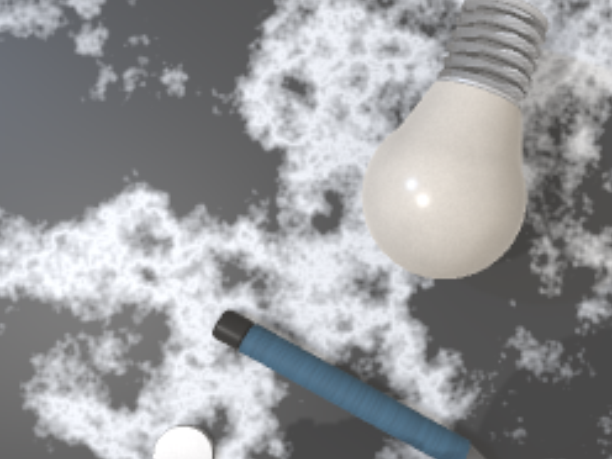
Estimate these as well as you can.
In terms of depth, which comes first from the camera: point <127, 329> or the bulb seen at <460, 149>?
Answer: bulb seen at <460, 149>
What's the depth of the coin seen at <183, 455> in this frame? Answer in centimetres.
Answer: 19.8
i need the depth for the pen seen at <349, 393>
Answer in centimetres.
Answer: 18.1
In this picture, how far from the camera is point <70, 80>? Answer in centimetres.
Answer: 20.7
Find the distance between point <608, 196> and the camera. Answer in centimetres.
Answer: 17.7
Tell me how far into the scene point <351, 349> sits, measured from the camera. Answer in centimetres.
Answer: 19.1
